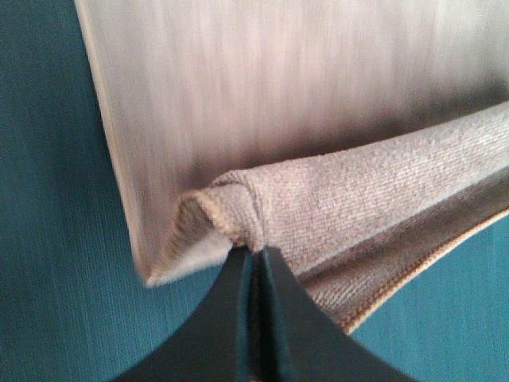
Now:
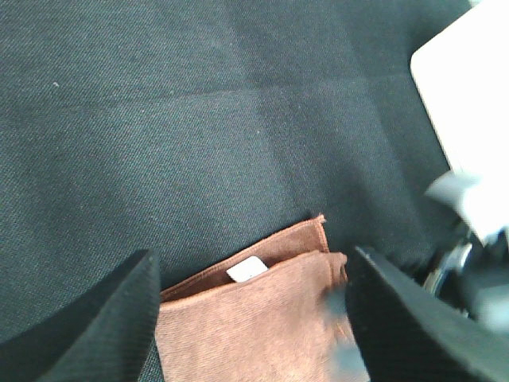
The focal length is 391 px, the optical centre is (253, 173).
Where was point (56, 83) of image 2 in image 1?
out of view
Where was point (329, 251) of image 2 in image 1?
out of view
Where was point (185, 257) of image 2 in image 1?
out of view
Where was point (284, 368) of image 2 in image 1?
[421, 39]
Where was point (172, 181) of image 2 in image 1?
out of view
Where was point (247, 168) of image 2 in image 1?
out of view
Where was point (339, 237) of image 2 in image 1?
out of view
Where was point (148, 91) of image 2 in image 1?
out of view
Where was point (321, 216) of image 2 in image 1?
out of view
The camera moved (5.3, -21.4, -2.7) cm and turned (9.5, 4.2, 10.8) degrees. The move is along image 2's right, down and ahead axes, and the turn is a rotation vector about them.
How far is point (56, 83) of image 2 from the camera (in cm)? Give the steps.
In image 1: out of view, so can't triangulate
Depth ≈ 28.6 cm
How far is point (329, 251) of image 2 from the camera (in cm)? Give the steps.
In image 1: out of view, so can't triangulate
Depth ≈ 36.2 cm
